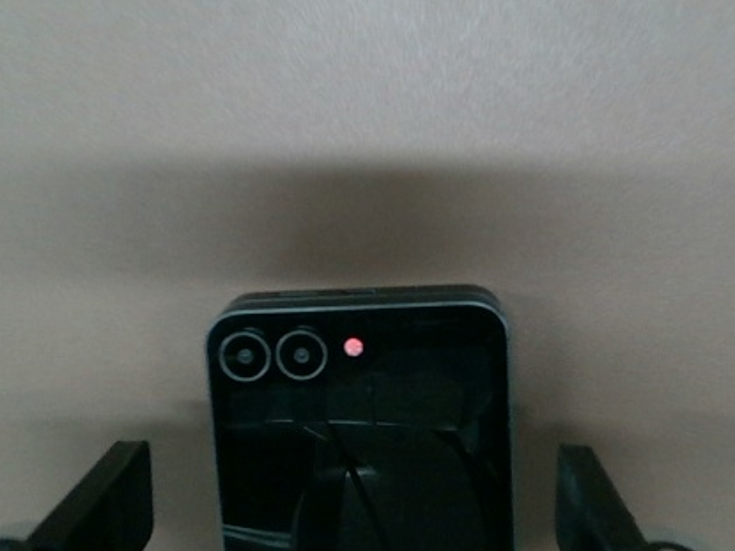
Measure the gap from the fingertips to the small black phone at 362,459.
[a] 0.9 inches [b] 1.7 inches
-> [a]
